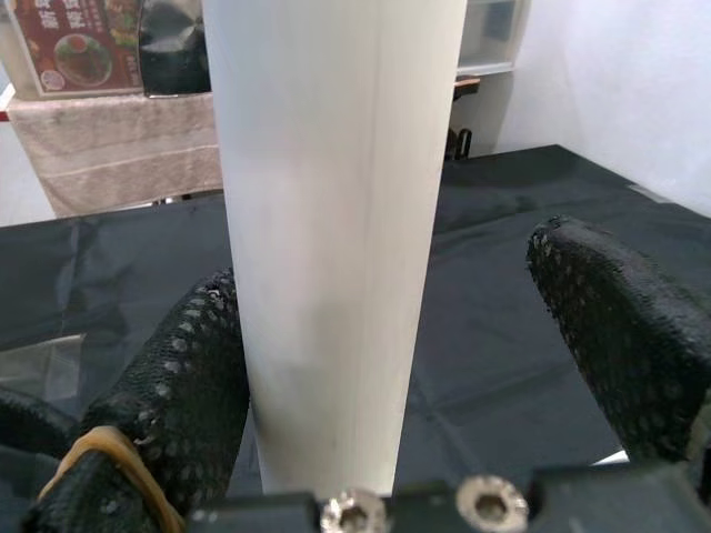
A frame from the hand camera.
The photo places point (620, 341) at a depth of 6.9 centimetres.
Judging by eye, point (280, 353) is 7.0 centimetres from the camera.
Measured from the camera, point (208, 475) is 6.7 centimetres away.
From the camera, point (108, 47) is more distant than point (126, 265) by 26.0 centimetres.
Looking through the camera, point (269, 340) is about 7.0 centimetres away.
